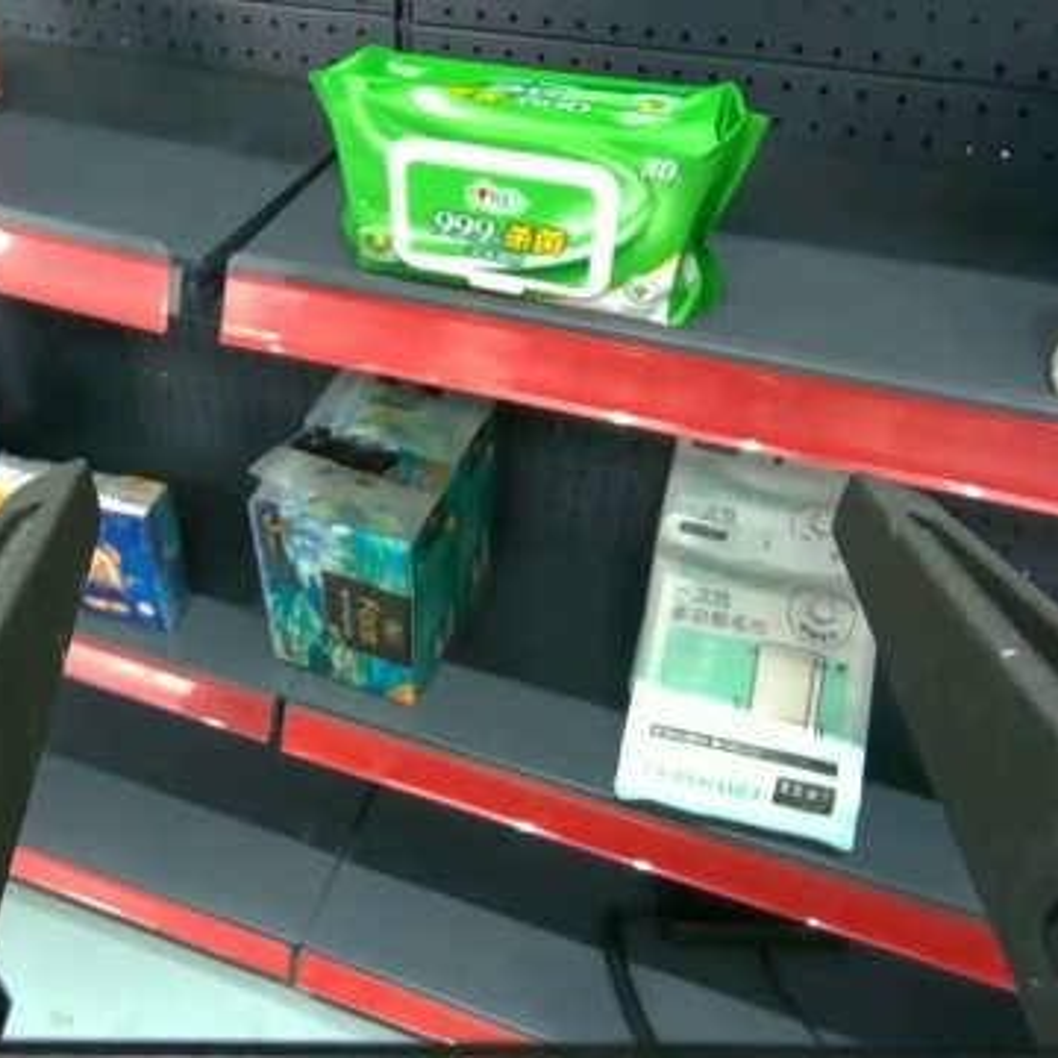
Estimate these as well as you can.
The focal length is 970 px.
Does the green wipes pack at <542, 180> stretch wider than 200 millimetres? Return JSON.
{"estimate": false}
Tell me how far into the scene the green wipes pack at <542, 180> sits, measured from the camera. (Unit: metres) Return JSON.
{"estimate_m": 0.449}
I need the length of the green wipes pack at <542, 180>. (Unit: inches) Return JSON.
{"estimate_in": 7.4}
